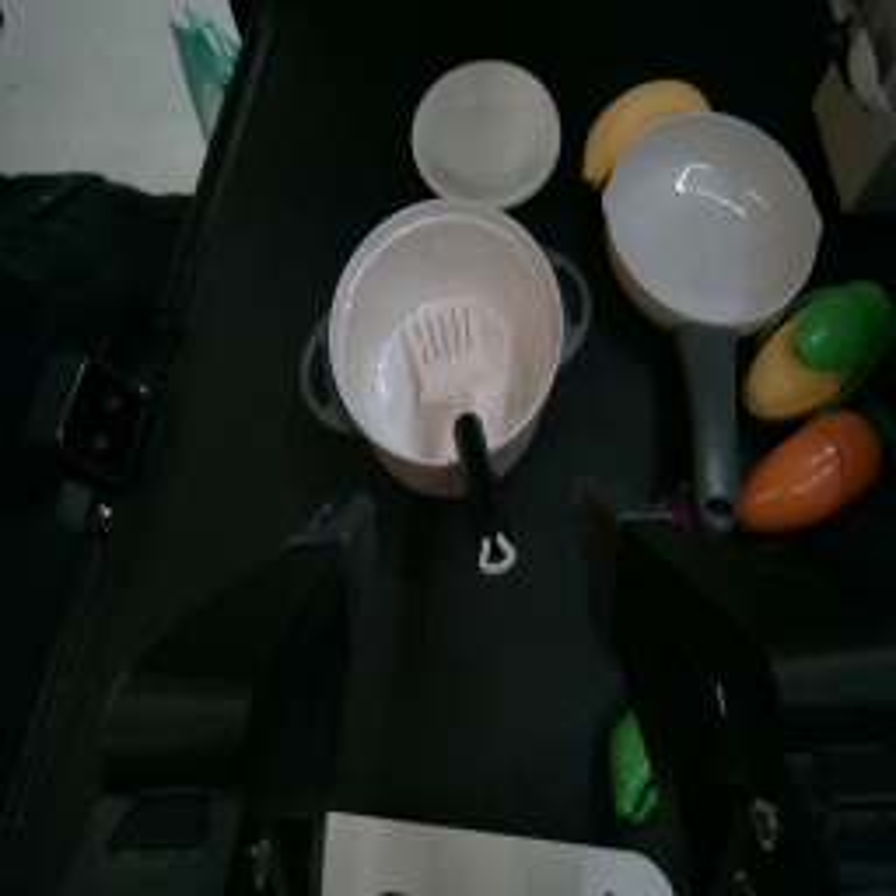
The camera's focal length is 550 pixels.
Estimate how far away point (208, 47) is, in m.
0.933
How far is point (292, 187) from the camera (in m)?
0.393
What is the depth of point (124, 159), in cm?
125.0
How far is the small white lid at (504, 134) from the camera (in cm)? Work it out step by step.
Physical size ≈ 10.4 cm
Endpoints: (411, 134), (558, 134)
Size in pixels = 558 - 411 = 147 px
Distance = focal length × physical size / size in pixels = 550 × 10.4 / 147 = 38.9 cm
